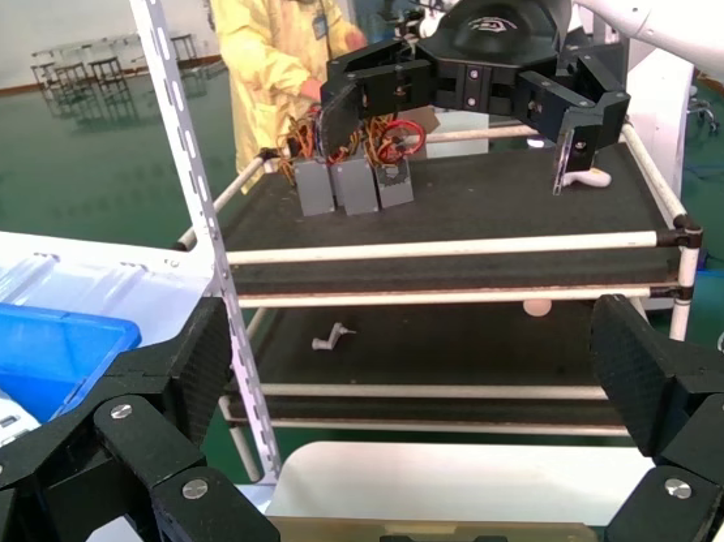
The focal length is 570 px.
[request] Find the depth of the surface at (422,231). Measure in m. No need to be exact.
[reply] 1.4 m
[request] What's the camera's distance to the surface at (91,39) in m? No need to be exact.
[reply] 5.7 m
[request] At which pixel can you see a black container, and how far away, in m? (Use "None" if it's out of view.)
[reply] None
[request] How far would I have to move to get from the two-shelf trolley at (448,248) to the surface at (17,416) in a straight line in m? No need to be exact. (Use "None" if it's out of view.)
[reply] 0.9 m
